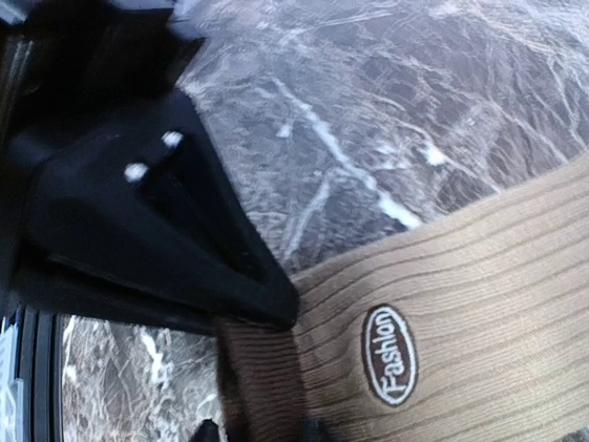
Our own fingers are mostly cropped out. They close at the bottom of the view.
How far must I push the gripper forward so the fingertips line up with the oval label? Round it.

1 centimeter.

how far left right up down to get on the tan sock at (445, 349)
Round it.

Right 5 centimeters, up 3 centimeters.

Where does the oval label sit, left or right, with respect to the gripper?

Right.

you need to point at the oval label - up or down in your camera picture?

Up.

